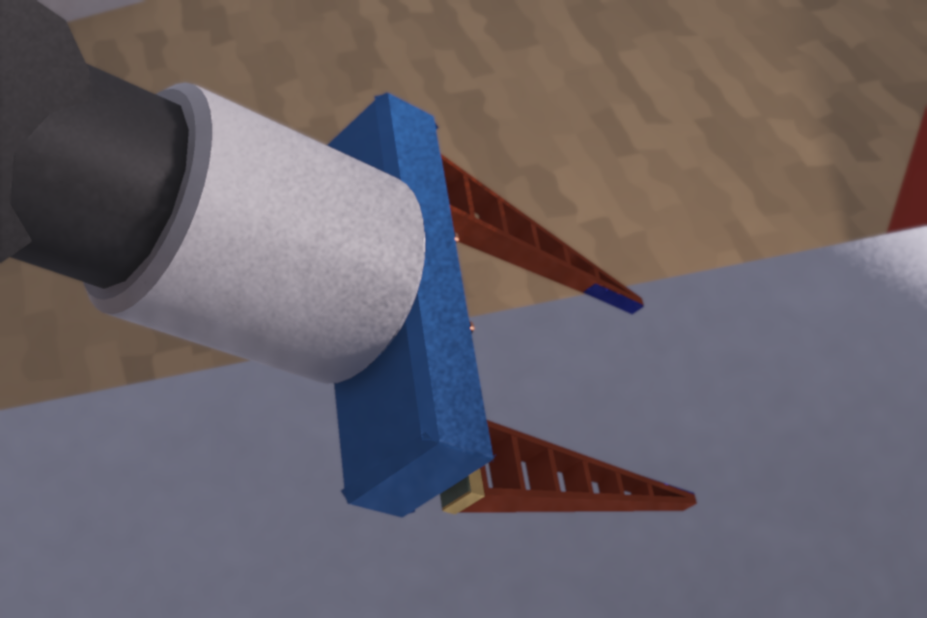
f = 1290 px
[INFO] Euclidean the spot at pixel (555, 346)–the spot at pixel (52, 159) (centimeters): 60.2
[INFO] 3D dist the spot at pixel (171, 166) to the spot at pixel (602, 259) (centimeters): 195.7
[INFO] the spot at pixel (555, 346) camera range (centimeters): 87.8
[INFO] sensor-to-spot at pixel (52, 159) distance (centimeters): 30.0
